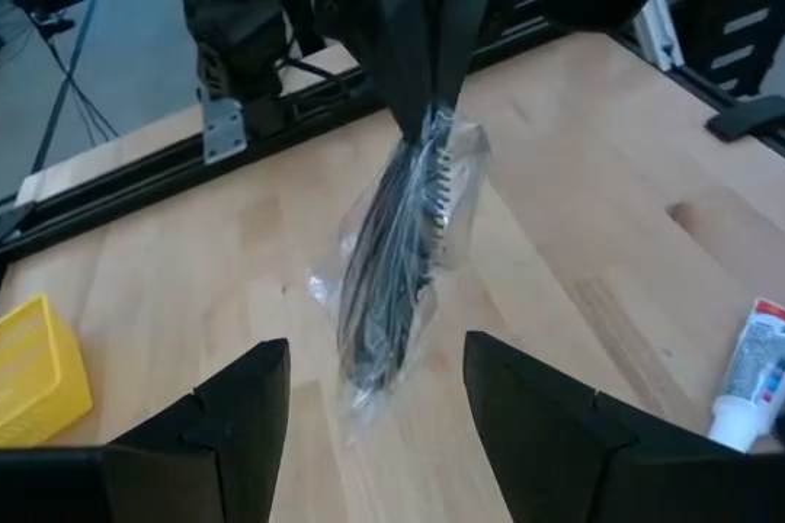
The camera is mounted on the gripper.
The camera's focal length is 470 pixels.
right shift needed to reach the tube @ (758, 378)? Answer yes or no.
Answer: Yes.
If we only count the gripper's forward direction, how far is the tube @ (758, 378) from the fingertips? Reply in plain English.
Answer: Ignoring sideways offset, the tube @ (758, 378) is ahead of the fingertips along the gripper's axis by 0.116 metres.
